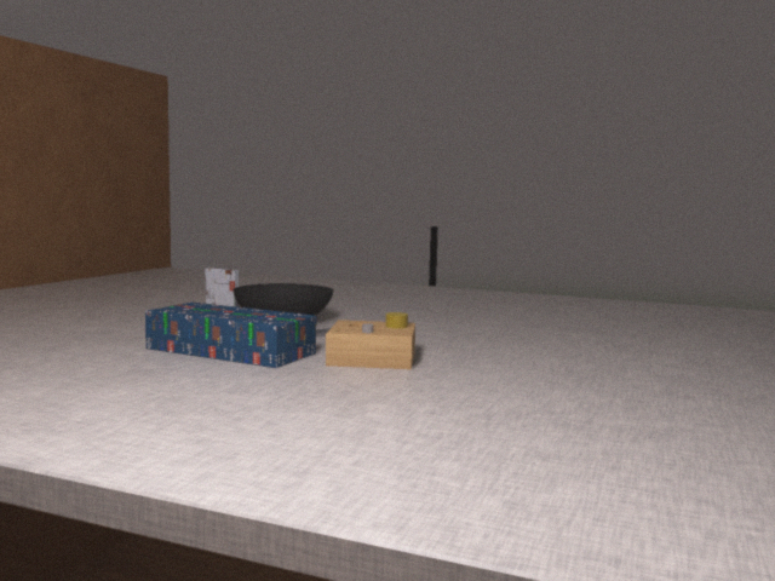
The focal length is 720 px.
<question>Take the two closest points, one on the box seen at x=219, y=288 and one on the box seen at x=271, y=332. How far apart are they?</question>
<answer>142 mm.</answer>
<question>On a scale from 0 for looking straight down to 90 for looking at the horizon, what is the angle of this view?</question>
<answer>82 degrees.</answer>
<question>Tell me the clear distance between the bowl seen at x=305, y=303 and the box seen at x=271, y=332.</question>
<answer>79 mm.</answer>
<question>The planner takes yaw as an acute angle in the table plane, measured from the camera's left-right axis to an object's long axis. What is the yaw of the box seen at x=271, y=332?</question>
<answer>26 degrees.</answer>
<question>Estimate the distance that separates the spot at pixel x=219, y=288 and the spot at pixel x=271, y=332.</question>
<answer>328 mm.</answer>
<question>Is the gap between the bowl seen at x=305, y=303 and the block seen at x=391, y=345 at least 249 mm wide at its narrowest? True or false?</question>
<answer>False.</answer>
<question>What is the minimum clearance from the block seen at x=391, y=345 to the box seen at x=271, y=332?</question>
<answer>21 mm.</answer>
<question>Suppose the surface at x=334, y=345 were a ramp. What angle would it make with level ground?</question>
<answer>90 degrees.</answer>
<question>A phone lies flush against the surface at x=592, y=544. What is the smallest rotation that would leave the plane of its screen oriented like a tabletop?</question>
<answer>0 degrees.</answer>
